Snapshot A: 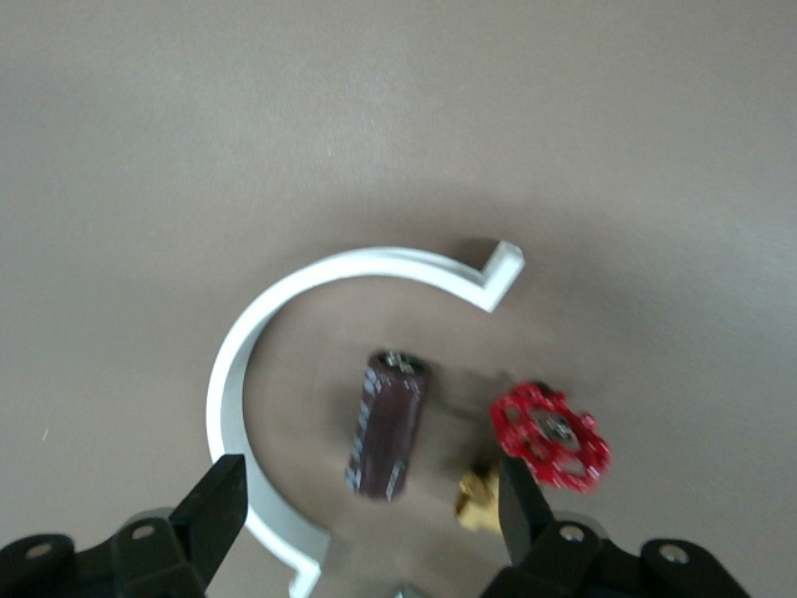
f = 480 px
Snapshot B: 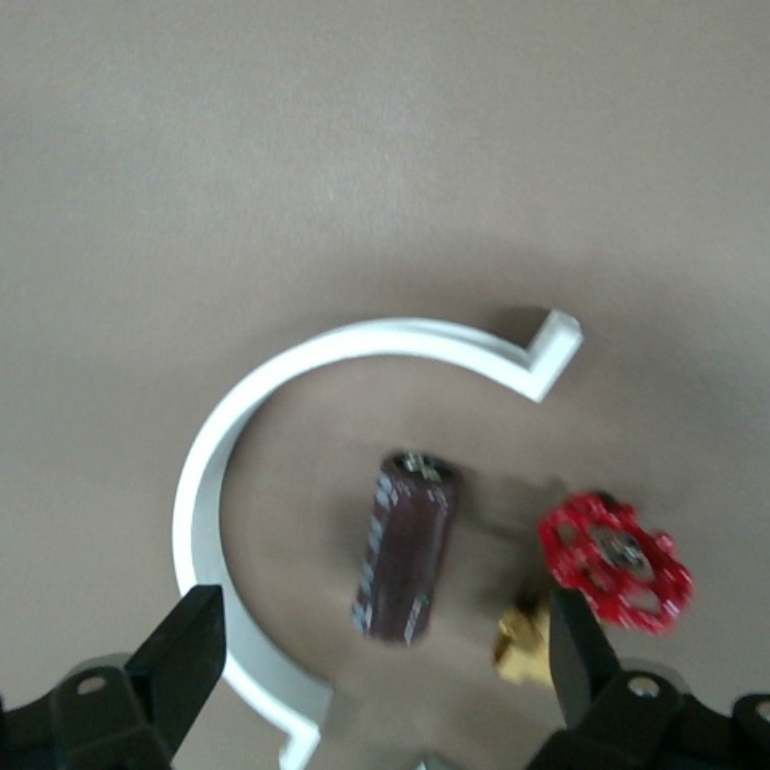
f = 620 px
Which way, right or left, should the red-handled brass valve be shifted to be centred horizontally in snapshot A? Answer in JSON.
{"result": "left"}

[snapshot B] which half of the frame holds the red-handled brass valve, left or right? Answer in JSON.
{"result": "right"}

